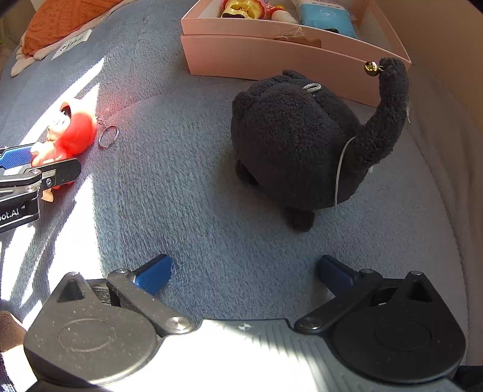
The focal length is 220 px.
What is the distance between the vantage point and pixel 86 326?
0.045 metres

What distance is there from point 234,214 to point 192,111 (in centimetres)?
10.4

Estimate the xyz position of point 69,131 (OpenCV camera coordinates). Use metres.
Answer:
(-0.148, -0.061, 0.140)

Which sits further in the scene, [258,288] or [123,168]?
[123,168]

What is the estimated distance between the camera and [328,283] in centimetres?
11.3

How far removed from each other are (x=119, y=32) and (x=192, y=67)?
213 millimetres

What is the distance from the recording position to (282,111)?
11.8 centimetres

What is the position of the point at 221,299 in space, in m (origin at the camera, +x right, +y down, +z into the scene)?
(-0.015, 0.065, 0.141)

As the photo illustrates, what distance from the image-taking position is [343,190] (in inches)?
4.86

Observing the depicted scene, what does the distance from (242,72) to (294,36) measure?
0.226 feet

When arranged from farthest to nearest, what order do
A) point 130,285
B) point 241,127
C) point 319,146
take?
point 241,127 > point 319,146 > point 130,285

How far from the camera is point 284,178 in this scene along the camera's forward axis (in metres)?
0.131

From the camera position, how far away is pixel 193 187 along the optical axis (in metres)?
0.166

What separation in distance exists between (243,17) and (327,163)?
0.217 meters

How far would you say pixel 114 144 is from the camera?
0.181 metres

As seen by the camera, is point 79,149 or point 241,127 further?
point 79,149

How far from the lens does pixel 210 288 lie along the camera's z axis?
144mm
